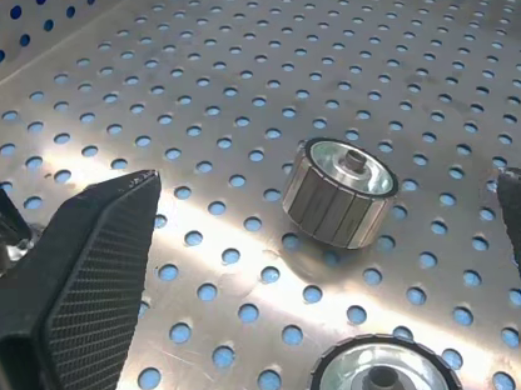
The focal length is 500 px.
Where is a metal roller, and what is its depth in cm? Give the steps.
Position in the image: (341, 191)
Endpoints: (292, 173), (383, 214)
Apparent size = √((383 − 292)² + (214 − 173)²) = 100 px
True size ≈ 3.4 cm
Distance = focal length × true size ÷ apparent size = 500 × 3.4 ÷ 100 = 17.0 cm
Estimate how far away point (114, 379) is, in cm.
7.5
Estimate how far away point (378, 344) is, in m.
0.14
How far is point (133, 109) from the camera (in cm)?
24.1
